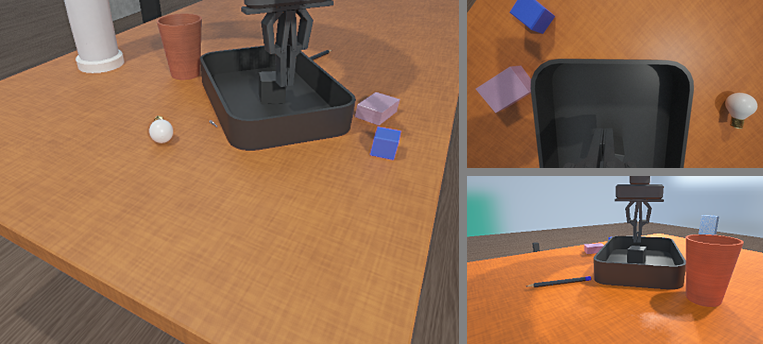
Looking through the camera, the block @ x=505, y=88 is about 0.161 m away.
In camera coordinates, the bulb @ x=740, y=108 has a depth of 0.166 m.
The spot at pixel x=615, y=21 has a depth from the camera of 0.168 m.
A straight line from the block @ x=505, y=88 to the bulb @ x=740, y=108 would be 0.293 m long.
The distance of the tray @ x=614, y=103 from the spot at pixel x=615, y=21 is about 0.108 m.
